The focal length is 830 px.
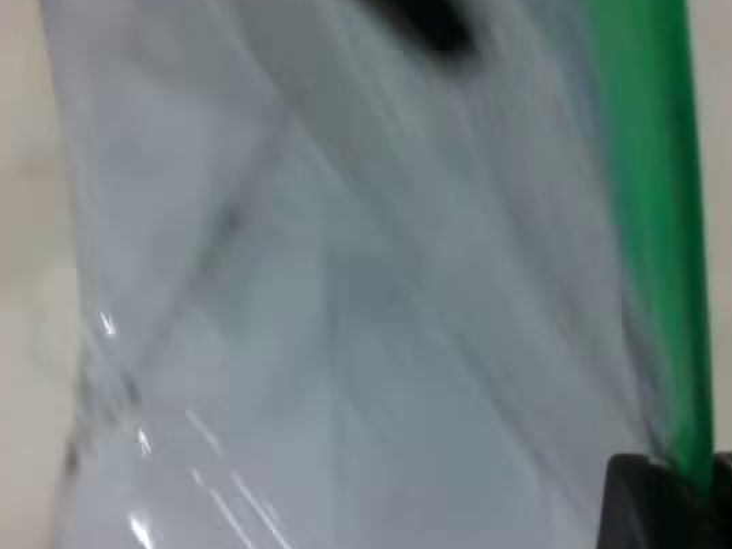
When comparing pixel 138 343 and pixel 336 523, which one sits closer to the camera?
pixel 336 523

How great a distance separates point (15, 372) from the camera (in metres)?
0.334

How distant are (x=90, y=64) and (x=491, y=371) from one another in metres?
0.236

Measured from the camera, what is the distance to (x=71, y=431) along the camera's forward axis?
31.8cm

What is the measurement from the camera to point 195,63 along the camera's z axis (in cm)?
37.0

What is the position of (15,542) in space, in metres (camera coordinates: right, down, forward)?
(-0.130, 0.100, 0.306)

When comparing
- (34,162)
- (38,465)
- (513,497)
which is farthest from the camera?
(34,162)

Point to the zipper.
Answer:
[645, 168]

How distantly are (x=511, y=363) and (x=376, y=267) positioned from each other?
6.2 centimetres

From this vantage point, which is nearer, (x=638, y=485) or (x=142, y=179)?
(x=638, y=485)

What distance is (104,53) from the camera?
38.7 centimetres

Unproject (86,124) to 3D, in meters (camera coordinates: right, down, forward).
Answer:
(-0.125, -0.067, 0.374)

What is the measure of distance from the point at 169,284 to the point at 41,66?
14.1cm

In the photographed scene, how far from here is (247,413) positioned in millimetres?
304

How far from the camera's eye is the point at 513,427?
0.918 ft

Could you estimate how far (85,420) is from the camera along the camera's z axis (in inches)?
12.56

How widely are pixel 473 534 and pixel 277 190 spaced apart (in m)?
0.153

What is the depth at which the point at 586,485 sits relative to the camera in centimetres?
26.7
